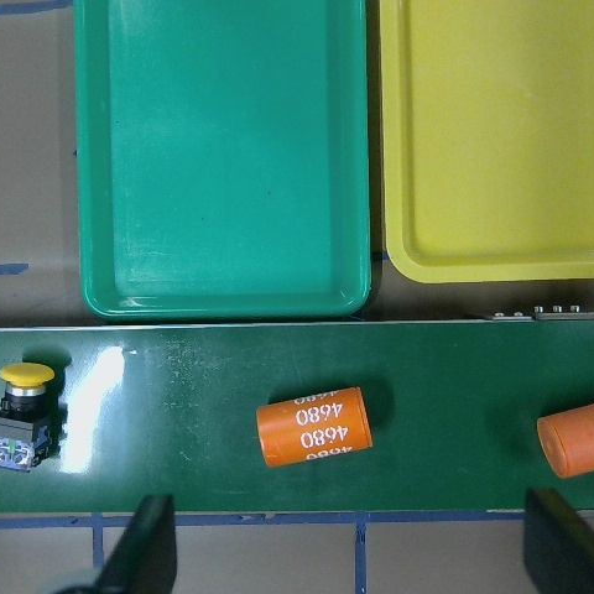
- fingertips → the orange cylinder at (321, 426): 275 millimeters
